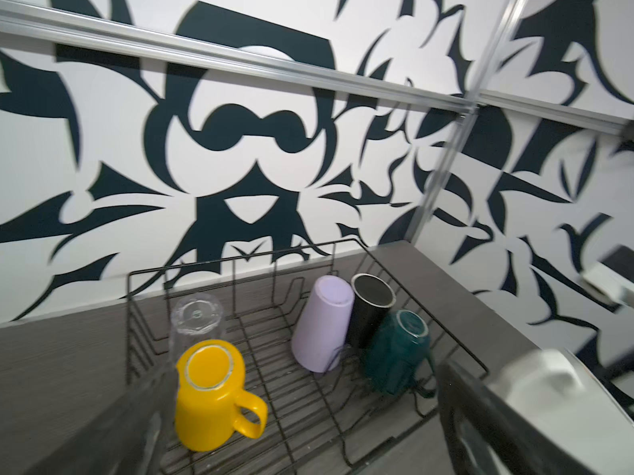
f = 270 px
Query: Which piece, left or right, would the green mug at (x=400, y=347) land in if the picture were sliced top to bottom at a point between the green mug at (x=400, y=347) and the yellow mug at (x=212, y=397)?
[A] left [B] right
Result: [B]
Query: Which direction, as seen by the camera, would carry the yellow mug at (x=212, y=397) away from the green mug at (x=400, y=347) rather than toward it: left or right?
[A] left [B] right
Result: [A]
